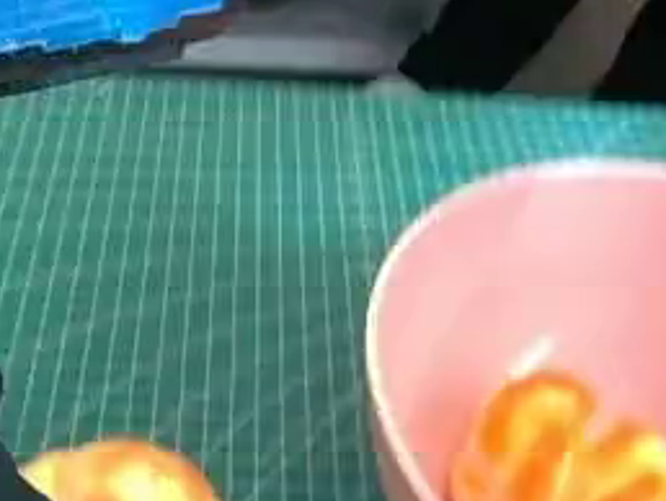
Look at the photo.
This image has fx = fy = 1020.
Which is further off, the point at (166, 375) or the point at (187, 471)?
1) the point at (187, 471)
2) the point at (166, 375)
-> 2
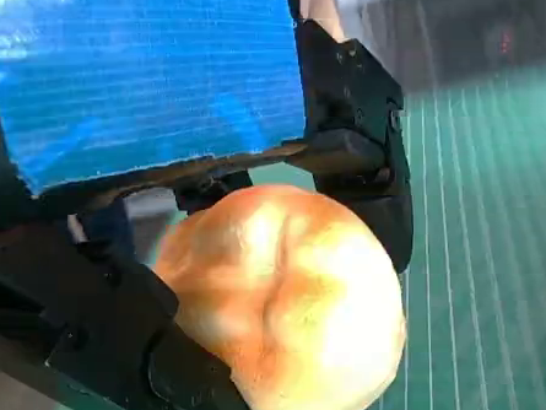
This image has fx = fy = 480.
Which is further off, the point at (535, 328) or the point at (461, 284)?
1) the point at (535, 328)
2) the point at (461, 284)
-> 2
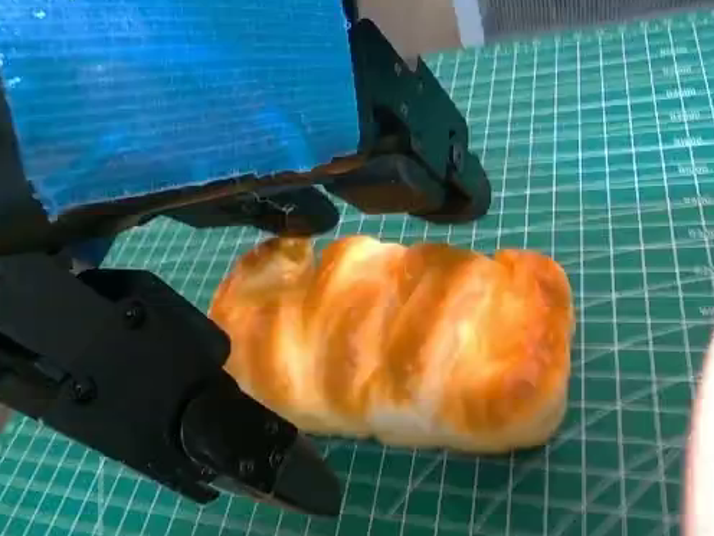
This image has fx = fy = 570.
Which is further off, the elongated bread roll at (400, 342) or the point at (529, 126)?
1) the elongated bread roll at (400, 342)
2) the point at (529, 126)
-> 2
